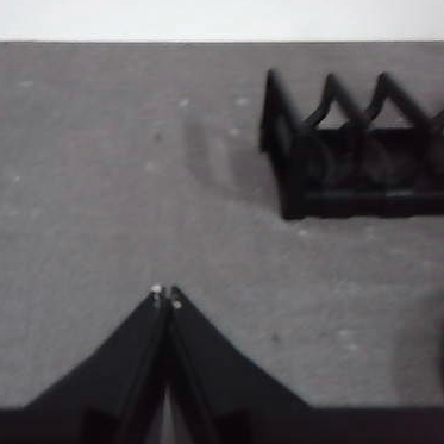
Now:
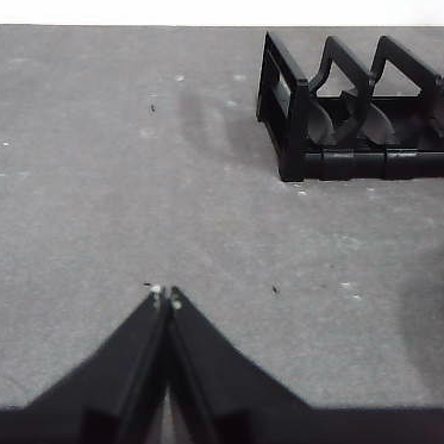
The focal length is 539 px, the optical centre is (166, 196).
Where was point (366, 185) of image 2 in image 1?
[365, 223]
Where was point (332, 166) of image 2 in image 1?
[332, 204]
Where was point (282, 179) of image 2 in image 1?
[284, 216]
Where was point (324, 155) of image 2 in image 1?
[323, 194]
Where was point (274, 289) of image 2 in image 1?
[274, 338]
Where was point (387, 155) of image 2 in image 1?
[385, 194]
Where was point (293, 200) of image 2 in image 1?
[294, 240]
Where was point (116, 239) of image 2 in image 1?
[124, 284]
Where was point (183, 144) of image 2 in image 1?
[188, 178]
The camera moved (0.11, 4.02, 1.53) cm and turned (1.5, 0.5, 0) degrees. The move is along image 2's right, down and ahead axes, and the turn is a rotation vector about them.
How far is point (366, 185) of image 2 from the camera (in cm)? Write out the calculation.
In image 1: (365, 223)
Lens distortion: small
Without the rotation = (365, 223) rotated by (-1.5, -0.5, 0) degrees = (360, 237)
Parallax in y = 237 - 185 = 52 px
Pixels from centre = 237 - 196 = 41 px
Depth = (focal length × move down - pixels from centre × move ahead) / parallax = (539 × 4.02 - 41 × 1.53) / 52 = (2166.78 - 62.73) / 52 = 2104.05 / 52 = 40.5 cm
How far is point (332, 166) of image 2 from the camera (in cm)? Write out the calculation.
In image 1: (332, 204)
Lens distortion: small
Without the rotation = (332, 204) rotated by (-1.5, -0.5, 0) degrees = (327, 218)
Parallax in y = 218 - 166 = 52 px
Pixels from centre = 218 - 196 = 22 px
Depth = (focal length × move down - pixels from centre × move ahead) / parallax = (539 × 4.02 - 22 × 1.53) / 52 = (2166.78 - 33.66) / 52 = 2133.12 / 52 = 41.0 cm
